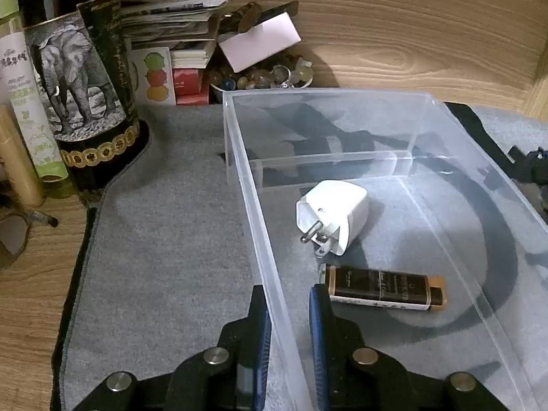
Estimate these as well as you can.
Query: To stack the wine bottle @ column 79, row 77 on top of the brown-and-black lighter @ column 385, row 289, which way across the picture must the wine bottle @ column 79, row 77 be moved, left or right?
(A) right
(B) left
Result: A
Query: Seen from the camera, does reaching the white plug adapter @ column 333, row 217 from its left put the hand between the wine bottle @ column 79, row 77 and the white plug adapter @ column 333, row 217?
(A) no
(B) yes
Result: B
Query: If y coordinates were measured upward from the bottom edge of the photo, which of the brown-and-black lighter @ column 385, row 289 or the wine bottle @ column 79, row 77 would have the smaller y?
(A) the wine bottle
(B) the brown-and-black lighter
Result: B
